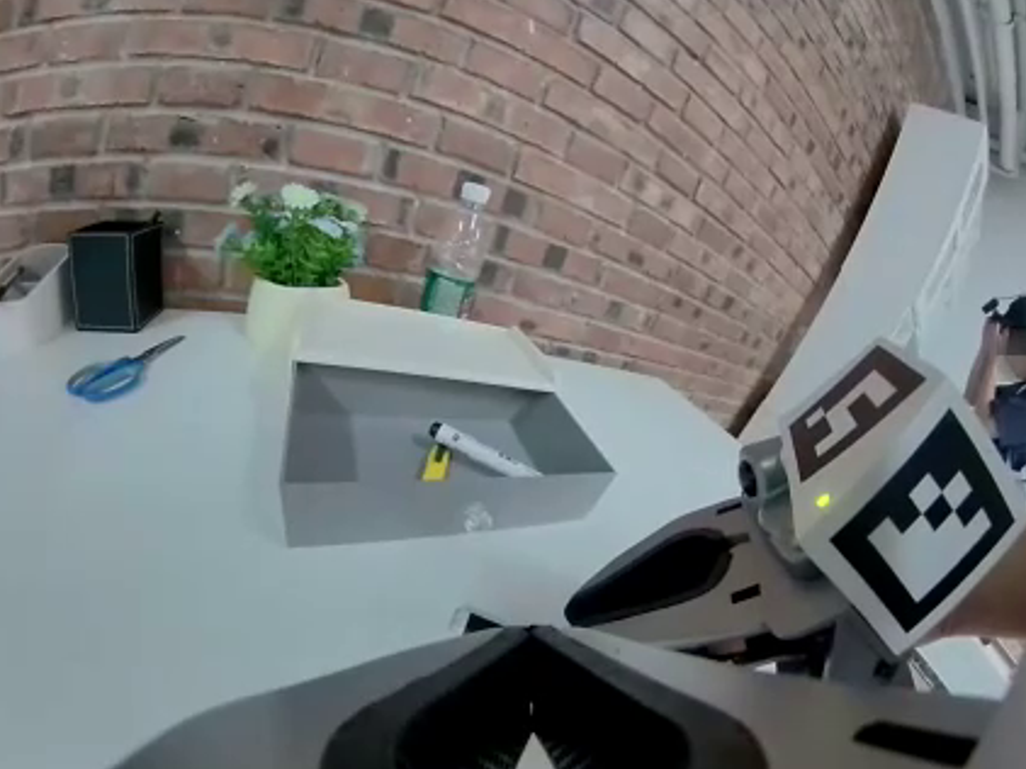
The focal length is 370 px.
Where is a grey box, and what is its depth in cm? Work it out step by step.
Pixel: (358, 444)
Edges: (285, 453), (599, 453)
Apparent size = 599 - 285 = 314 px
True size ≈ 25.4 cm
Distance = focal length · true size / apparent size = 370 · 25.4 / 314 = 29.9 cm
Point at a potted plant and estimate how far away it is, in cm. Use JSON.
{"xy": [300, 239], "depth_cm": 32.8}
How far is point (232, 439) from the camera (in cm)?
25.2
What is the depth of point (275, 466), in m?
0.250
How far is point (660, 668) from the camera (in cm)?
7.8
